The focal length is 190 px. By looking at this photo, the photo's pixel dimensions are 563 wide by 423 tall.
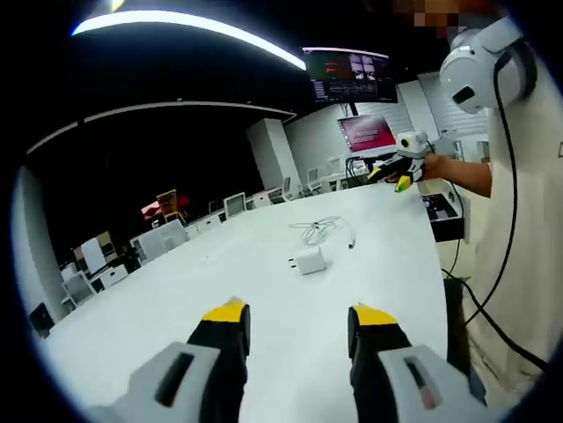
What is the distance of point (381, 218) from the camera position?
0.41 meters

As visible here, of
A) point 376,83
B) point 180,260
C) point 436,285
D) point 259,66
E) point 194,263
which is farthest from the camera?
point 259,66

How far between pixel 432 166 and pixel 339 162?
218.8 centimetres

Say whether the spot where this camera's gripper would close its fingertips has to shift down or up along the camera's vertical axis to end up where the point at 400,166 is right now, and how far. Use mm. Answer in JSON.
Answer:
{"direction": "up", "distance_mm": 174}

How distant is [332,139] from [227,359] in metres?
4.98

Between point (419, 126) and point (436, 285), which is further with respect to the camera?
point (419, 126)

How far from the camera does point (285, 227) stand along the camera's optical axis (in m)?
0.61

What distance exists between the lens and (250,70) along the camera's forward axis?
2.32 meters

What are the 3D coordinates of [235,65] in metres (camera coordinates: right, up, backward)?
(-0.928, 2.350, -2.054)

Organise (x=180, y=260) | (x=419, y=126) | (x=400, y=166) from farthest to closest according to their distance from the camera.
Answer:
(x=419, y=126)
(x=180, y=260)
(x=400, y=166)

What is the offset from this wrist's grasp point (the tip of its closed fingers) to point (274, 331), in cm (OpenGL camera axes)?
(-2.2, -8.4, -6.3)

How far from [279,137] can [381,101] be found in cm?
369.4

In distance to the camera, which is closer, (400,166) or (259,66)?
(400,166)

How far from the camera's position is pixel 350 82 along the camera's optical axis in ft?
2.58

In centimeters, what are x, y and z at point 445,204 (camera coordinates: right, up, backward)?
(60.1, 5.3, -56.0)

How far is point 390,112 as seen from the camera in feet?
11.43

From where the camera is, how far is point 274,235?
566 millimetres

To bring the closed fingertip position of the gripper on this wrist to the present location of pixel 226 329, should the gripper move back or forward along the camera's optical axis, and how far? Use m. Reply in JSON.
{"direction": "back", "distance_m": 0.049}

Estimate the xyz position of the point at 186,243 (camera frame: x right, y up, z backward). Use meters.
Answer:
(-0.652, -0.158, -0.966)

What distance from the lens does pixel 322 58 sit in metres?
0.70

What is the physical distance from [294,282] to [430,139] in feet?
15.48

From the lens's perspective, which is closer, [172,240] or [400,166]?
[400,166]

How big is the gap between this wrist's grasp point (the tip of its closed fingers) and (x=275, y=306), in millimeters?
137

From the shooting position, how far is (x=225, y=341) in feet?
0.22

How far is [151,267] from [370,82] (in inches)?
60.29

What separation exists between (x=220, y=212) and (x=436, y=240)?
276.7 centimetres

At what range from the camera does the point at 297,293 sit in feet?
0.83
